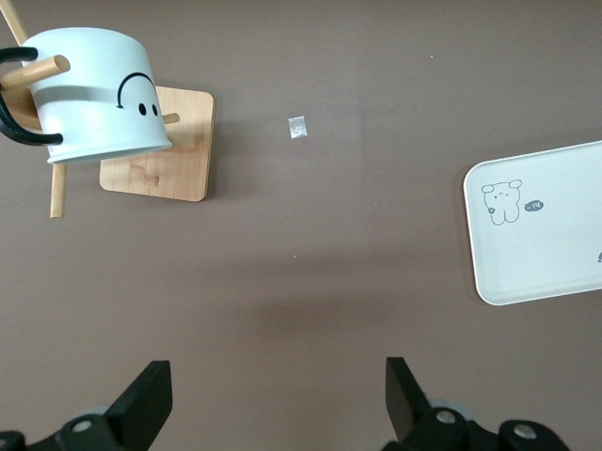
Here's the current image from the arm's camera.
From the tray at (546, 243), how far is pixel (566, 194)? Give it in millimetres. It's about 77 mm.
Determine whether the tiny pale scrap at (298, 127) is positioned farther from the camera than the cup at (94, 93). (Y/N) Y
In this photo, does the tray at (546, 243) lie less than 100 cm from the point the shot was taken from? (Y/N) Y
